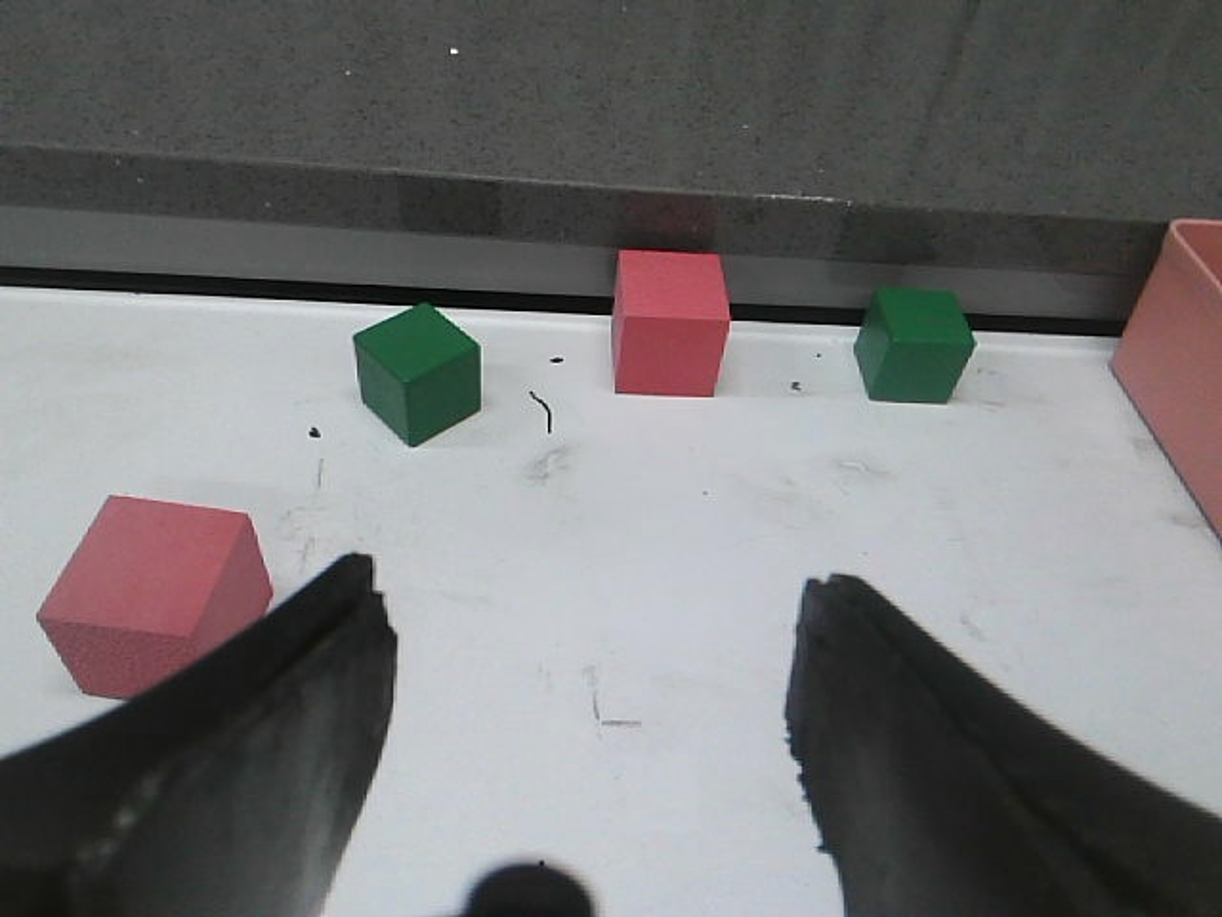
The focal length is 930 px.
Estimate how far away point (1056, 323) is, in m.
0.621
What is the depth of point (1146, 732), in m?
0.424
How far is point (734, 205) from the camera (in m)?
0.538
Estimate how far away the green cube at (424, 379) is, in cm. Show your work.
True size ~ 6.5 cm
Endpoints: (393, 317), (448, 427)
Size in pixels = sqrt((448 - 393)**2 + (427 - 317)**2) = 123 px
Distance = focal length * true size / size in pixels = 930 * 6.5 / 123 = 49.1 cm
